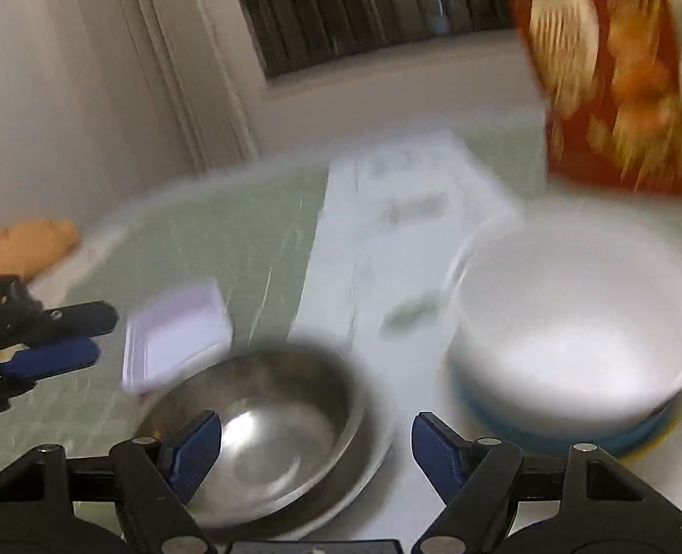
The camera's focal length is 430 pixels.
Question: What distance separates the surface at (575, 146) from the camera? Answer in m.
Answer: 0.572

Question: The surface at (294, 305) nearer to the lens than the surface at (452, 453)? Yes or no?
Answer: no

Question: distance the surface at (287, 342) and the surface at (16, 2)
Answer in m.
Answer: 1.954

Question: Please compute the straight-line distance between the surface at (575, 146) and the surface at (294, 305). Answer in m.
Answer: 0.474

Question: How long would a straight line from the surface at (179, 7) to the surface at (452, 453) be? Answer in m.
Answer: 2.512

Question: Find the distance between the surface at (179, 7) and the camera. Answer in m.
Answer: 1.913

